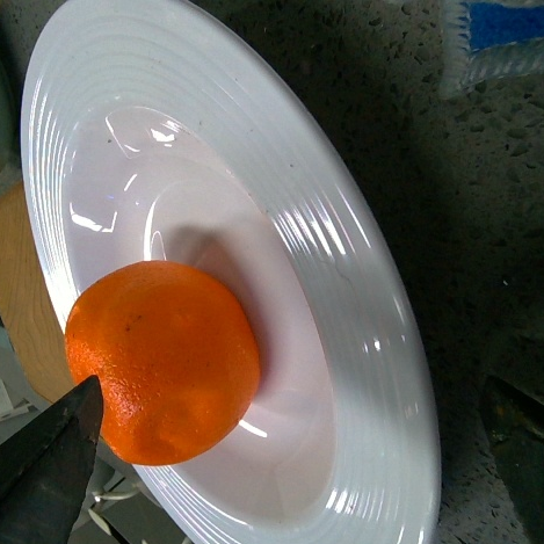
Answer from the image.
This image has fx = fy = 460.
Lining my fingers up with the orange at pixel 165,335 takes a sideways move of 1.3 in left.
